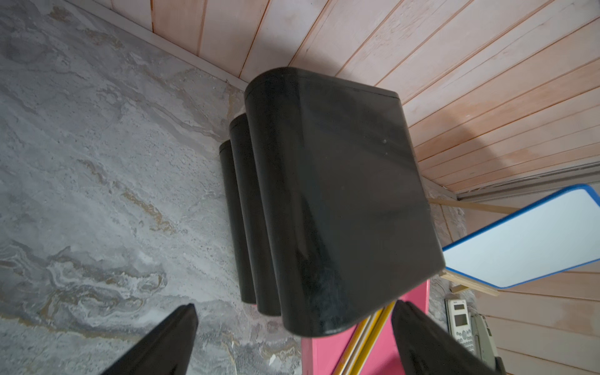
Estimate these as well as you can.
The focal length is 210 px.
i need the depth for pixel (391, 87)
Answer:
Approximately 0.373 m
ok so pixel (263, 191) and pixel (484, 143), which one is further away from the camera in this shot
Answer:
Pixel (484, 143)
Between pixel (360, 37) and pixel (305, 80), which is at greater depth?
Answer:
Pixel (360, 37)
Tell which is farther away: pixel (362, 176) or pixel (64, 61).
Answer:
Pixel (64, 61)
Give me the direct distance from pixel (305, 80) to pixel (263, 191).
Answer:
Approximately 0.093 m
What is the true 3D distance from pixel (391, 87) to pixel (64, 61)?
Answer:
Approximately 0.461 m
